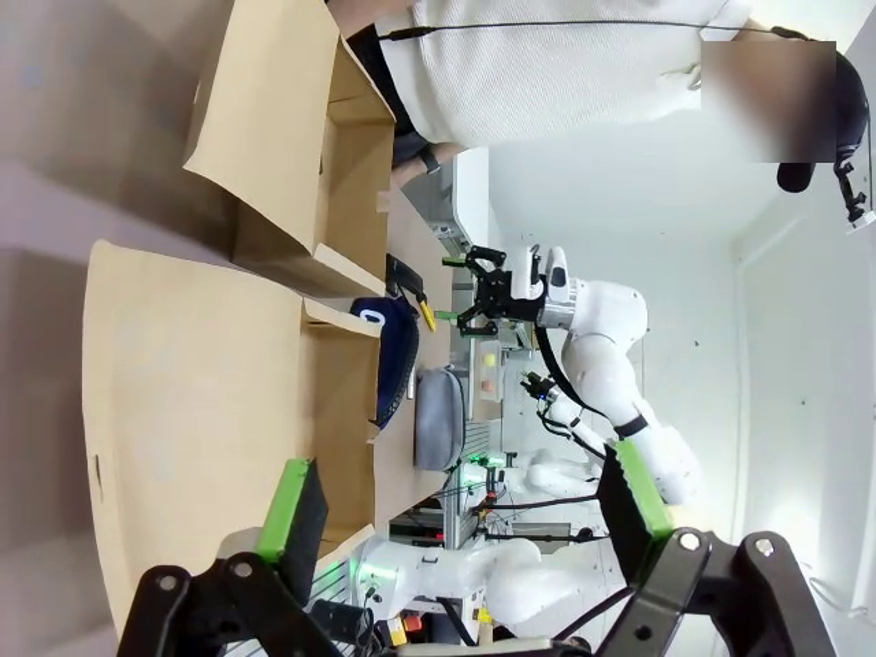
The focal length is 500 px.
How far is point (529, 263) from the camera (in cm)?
73.2
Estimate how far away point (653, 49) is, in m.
0.636
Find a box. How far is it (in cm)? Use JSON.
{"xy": [293, 126], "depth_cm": 35.7}
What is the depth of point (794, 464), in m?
2.397
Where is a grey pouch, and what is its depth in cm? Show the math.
Pixel: (440, 430)
Edges: (440, 368), (440, 470)
Apparent size = 470 - 368 = 102 px
True size ≈ 20.9 cm
Depth = focal length × true size / apparent size = 500 × 20.9 / 102 = 102.5 cm
